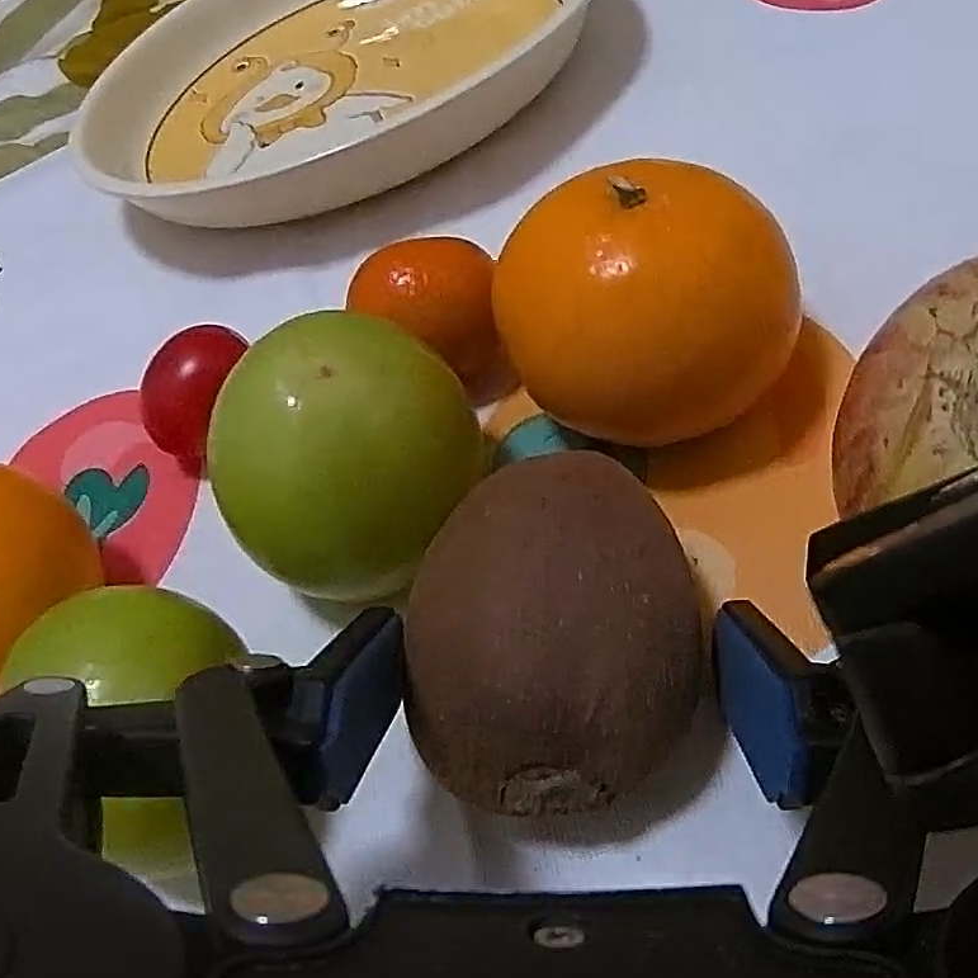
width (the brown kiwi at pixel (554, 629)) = 5 centimetres.
